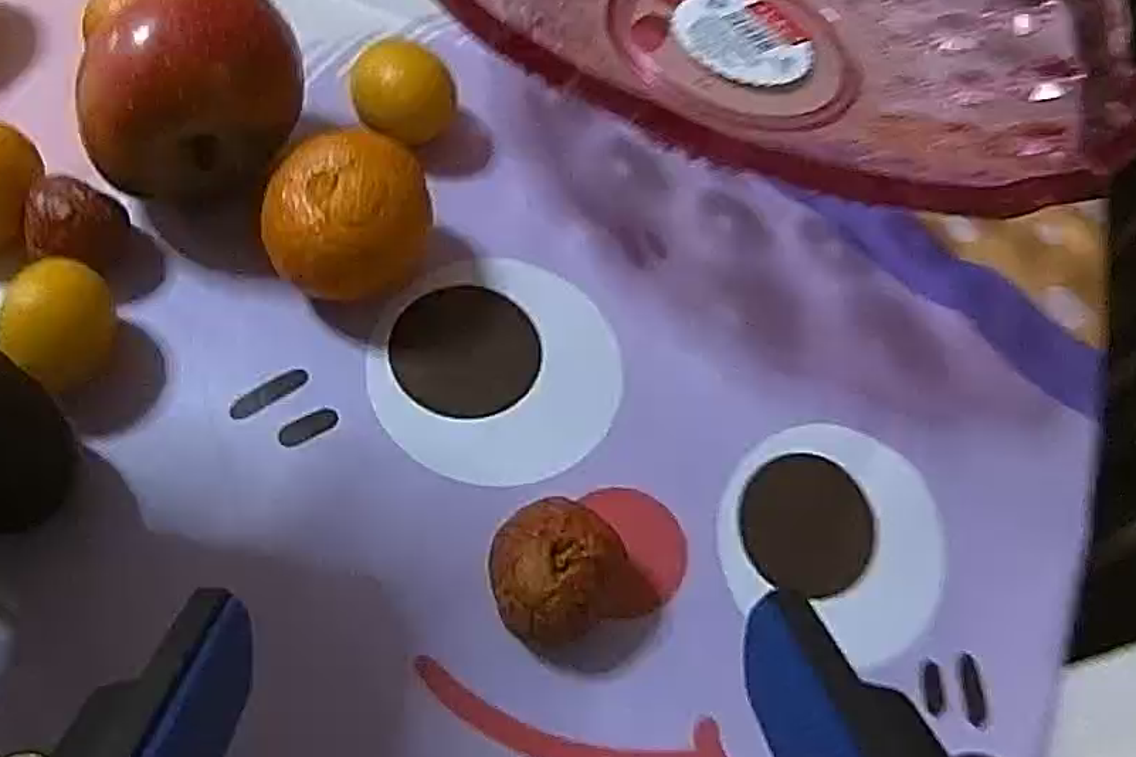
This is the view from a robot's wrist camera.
From the camera's view, which side of the small wrinkled brown fruit at (x=560, y=570) should I push, left or right, to slide it toward the red apple? right
If a slot were cut just big enough for the small wrinkled brown fruit at (x=560, y=570) to pass through lying flat, could the red apple also pass through it? no
Which of the red apple or the small wrinkled brown fruit at (x=560, y=570) does not have the other one to its right, from the camera's view? the small wrinkled brown fruit
If each had a box made to fit it snugly and you swapped their boxes, which would not fit in its new box, the red apple or the small wrinkled brown fruit at (x=560, y=570)? the red apple
Were the photo printed and hung upside down on a wall, which of the red apple or the small wrinkled brown fruit at (x=560, y=570) would be seen nearer the floor? the red apple
